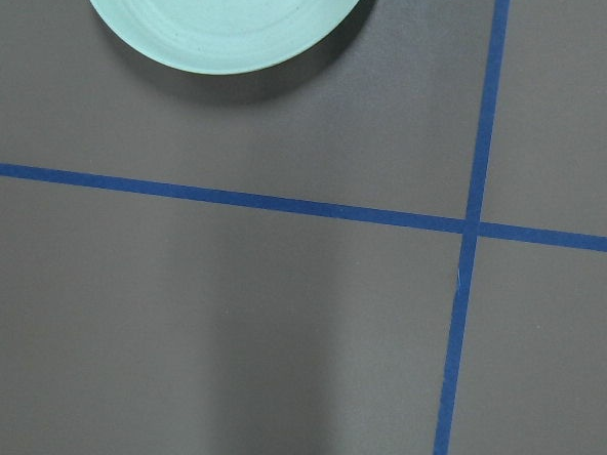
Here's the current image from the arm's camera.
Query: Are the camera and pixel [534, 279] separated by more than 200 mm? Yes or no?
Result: Yes
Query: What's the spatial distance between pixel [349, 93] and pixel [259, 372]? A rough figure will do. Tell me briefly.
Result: Roughly 218 mm in a straight line.
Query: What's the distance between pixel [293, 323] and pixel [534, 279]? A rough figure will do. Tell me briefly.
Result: Roughly 175 mm.
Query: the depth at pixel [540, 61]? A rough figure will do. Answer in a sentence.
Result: It's about 337 mm away.
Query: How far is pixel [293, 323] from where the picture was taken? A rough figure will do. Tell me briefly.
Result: 353 mm.
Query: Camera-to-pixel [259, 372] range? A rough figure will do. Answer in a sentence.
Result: Pixel [259, 372] sits about 355 mm away.
